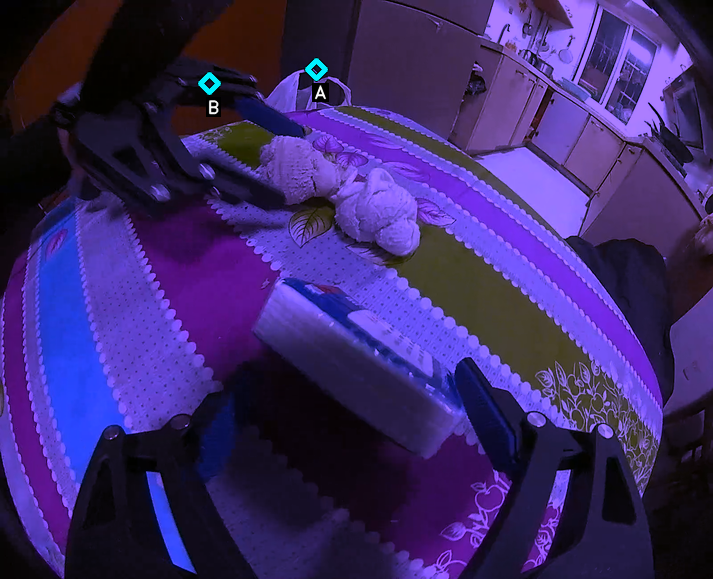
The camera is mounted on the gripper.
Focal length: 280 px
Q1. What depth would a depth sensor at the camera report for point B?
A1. roughly 5in

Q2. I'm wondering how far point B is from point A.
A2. roughly 28in

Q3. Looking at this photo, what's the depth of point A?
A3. roughly 24in

